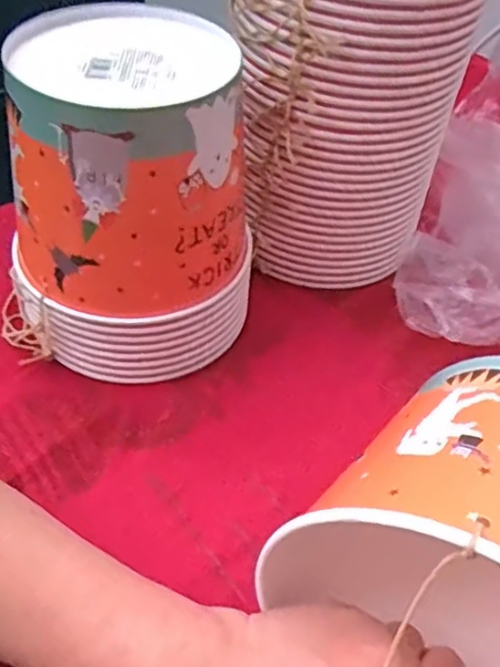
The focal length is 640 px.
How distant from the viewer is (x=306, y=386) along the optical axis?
0.442 metres

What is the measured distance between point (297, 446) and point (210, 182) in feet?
0.570

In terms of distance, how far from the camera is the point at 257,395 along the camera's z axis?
434 millimetres

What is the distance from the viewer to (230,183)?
38.6 cm

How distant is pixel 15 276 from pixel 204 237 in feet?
0.463

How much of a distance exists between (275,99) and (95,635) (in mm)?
331

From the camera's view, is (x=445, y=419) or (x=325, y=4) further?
(x=325, y=4)

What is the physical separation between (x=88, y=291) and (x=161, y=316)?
1.84 inches

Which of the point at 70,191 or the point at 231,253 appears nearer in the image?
the point at 70,191

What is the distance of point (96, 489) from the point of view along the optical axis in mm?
376

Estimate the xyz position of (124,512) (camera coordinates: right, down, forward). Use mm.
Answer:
(-72, 103, 368)

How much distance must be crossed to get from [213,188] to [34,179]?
0.330ft

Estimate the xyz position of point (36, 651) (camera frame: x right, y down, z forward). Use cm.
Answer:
(-8.5, 12.7, 25.3)

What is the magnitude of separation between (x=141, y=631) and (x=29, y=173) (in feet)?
0.810

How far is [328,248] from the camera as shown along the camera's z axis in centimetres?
50.9

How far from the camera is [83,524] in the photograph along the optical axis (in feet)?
1.189

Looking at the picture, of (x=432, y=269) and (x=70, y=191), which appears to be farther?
(x=432, y=269)

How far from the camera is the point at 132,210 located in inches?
13.83

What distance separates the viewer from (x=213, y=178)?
1.198 feet

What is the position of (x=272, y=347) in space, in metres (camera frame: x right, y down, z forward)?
(0.016, 0.010, 0.464)

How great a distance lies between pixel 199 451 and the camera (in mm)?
401

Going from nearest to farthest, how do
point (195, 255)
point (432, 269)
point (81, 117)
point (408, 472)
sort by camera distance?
point (408, 472) → point (81, 117) → point (195, 255) → point (432, 269)

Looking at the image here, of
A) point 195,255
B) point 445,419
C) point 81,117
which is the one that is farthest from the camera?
point 195,255
